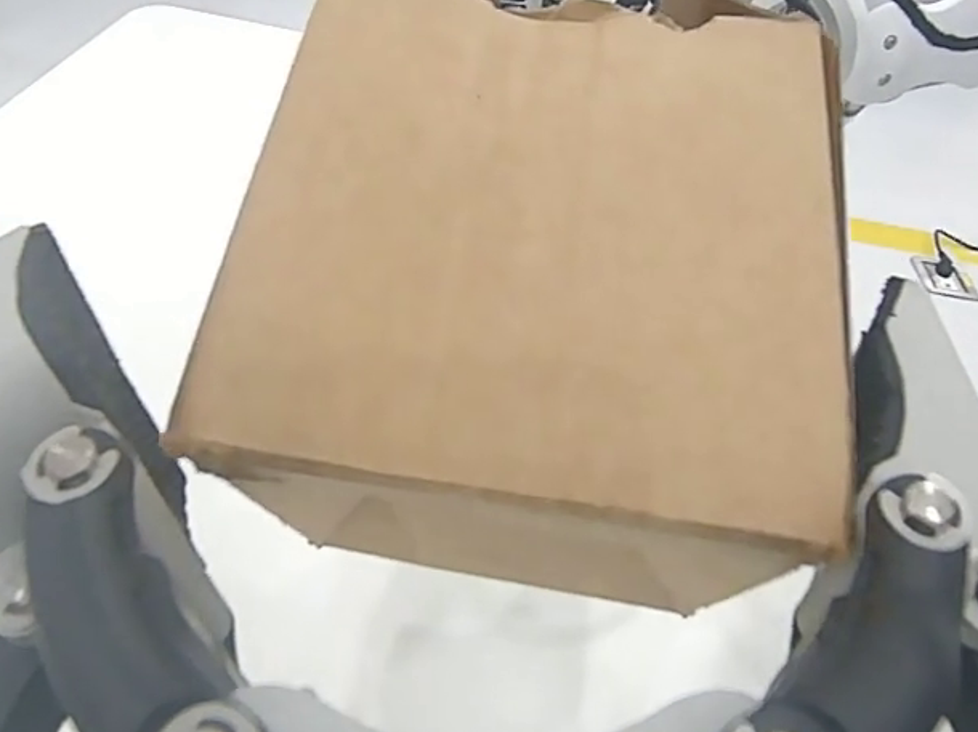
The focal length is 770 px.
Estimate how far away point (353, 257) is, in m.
0.105
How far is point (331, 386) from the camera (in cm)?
9.5
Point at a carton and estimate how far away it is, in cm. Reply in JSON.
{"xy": [544, 260], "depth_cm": 10.5}
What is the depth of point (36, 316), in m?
0.091
